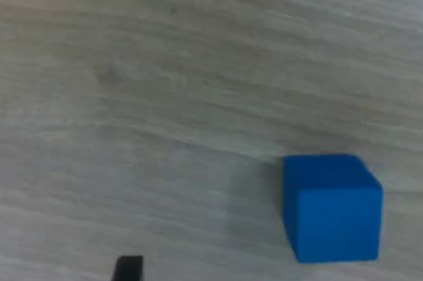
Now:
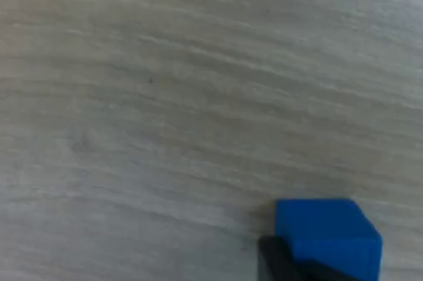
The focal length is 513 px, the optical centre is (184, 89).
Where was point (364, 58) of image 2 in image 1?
out of view
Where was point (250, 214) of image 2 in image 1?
[269, 140]
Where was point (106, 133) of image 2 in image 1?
[131, 63]
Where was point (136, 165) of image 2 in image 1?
[160, 94]
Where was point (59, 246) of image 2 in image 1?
[87, 173]
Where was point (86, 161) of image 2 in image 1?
[112, 91]
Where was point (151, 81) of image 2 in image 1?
[173, 11]
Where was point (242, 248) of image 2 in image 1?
[261, 174]
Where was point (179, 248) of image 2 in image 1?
[201, 175]
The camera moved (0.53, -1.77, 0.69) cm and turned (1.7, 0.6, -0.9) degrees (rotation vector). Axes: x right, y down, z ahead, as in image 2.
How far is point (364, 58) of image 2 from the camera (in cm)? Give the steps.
In image 1: out of view, so can't triangulate
Depth ≈ 15.6 cm
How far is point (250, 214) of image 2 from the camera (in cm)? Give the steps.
In image 1: (269, 140)
Lens distortion: small
Without the rotation = (269, 140) rotated by (-1.7, -0.6, 0.9) degrees = (263, 157)
Disparity in y = 157 - 214 = -57 px
Pixels from centre = 157 - 89 = 68 px
Depth = (focal length * move down - pixels from centre * move ahead) / disparity = (513 * (-1.77) - 68 * 0.69) / (-57) = (-908.01 - 46.92) / (-57) = -954.93 / (-57) = 16.8 cm
